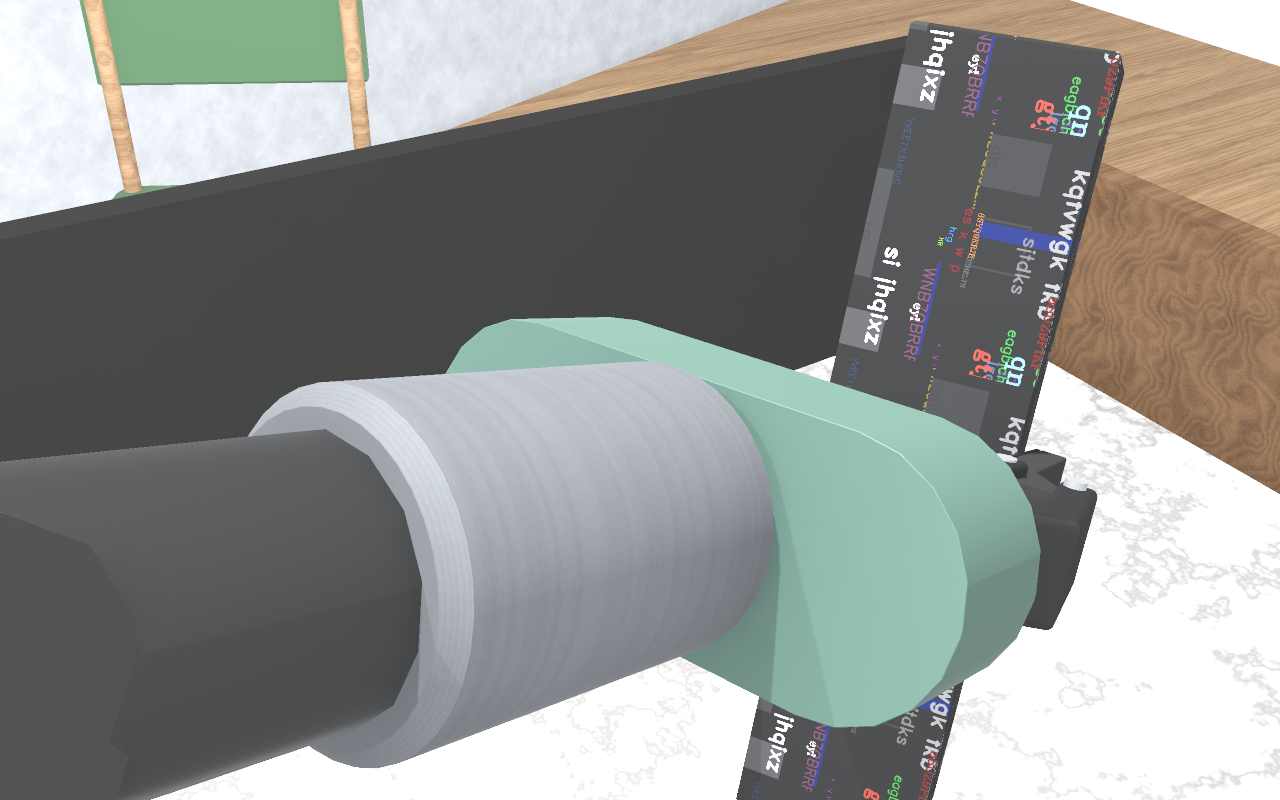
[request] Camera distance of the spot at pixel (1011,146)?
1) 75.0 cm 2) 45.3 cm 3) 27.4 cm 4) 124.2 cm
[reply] 3
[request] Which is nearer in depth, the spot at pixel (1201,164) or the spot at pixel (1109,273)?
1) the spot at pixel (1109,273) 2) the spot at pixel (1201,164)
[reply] 1
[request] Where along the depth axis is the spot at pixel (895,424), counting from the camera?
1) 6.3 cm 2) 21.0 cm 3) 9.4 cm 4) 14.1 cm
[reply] 2
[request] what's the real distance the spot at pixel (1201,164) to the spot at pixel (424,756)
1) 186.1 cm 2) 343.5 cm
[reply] 2
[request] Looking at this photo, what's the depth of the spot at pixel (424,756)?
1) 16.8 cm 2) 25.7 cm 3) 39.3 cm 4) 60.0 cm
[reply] 4
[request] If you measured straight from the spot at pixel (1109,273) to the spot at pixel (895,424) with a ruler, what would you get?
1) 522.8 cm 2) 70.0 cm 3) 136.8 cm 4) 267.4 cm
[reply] 2
